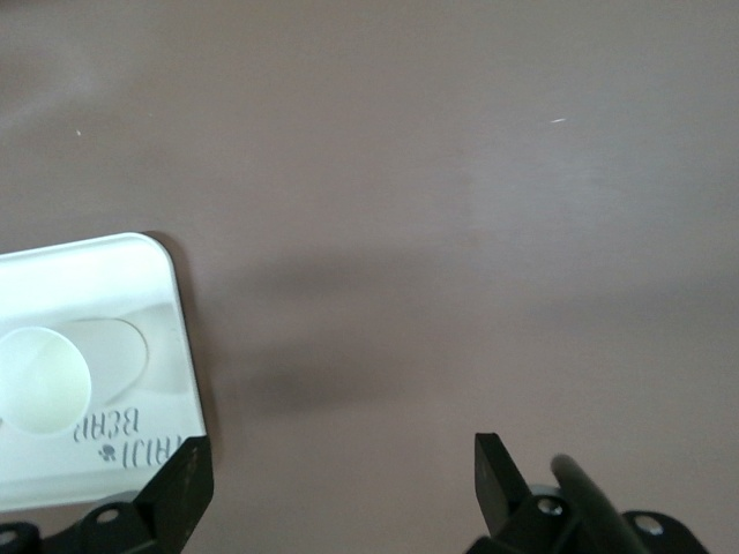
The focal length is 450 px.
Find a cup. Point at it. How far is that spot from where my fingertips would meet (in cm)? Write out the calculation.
Where the fingertips would meet: pixel (342, 441), depth ≈ 16.4 cm
Cup: pixel (81, 352), depth ≈ 29.4 cm
Ahead = object depth − fingertip depth = 29.4 − 16.4 = 13.0 cm
Right of the fingertips ≈ -18.2 cm
Down from the fingertips ≈ -1.1 cm
Straight-line distance = √(ahead² + right² + down²) = √(13.0² + (-18.2)² + (-1.1)²) = 22.4 cm
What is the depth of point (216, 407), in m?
0.377
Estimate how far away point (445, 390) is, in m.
0.357
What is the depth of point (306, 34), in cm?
34.3
